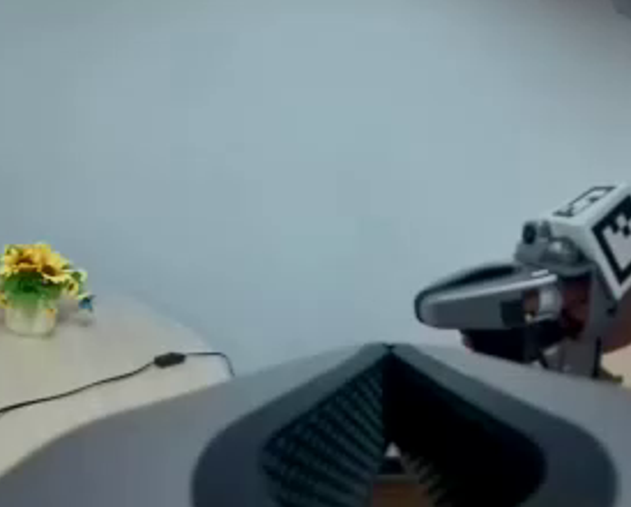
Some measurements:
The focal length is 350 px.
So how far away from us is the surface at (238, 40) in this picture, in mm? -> The depth is 1069 millimeters.
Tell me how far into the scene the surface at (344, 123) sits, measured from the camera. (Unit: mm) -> Somewhere near 1137 millimeters.
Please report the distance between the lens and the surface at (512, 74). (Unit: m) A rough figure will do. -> I'd estimate 1.10 meters.
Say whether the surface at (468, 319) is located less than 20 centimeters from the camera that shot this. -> Nope.
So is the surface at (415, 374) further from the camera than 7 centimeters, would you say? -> Yep.
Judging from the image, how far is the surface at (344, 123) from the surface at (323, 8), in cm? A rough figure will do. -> Estimated: 44 centimeters.
